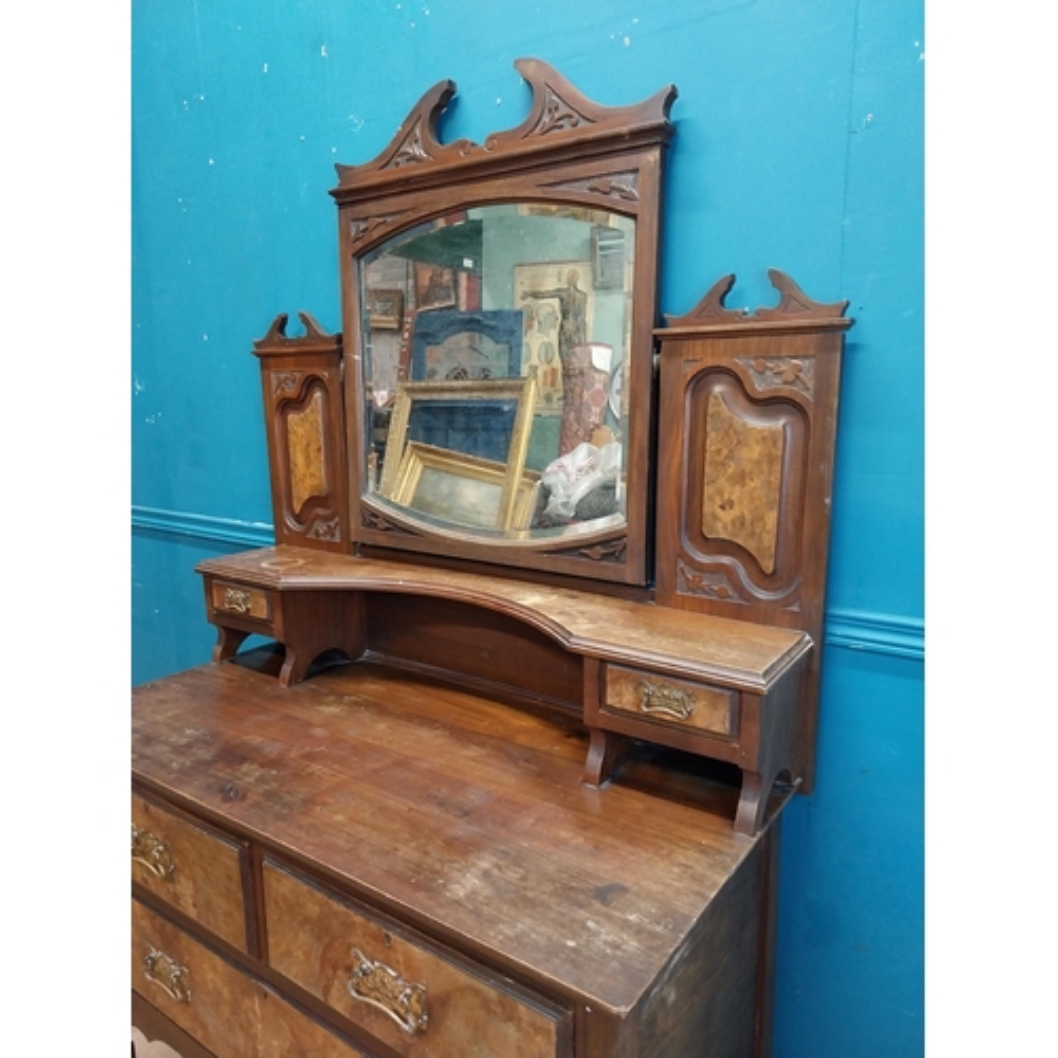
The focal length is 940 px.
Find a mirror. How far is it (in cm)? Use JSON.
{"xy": [506, 335], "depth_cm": 152.1}
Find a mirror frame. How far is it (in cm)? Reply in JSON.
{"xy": [513, 174], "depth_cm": 147.5}
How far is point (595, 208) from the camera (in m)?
1.408
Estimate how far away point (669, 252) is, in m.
1.409
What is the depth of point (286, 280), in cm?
191.6
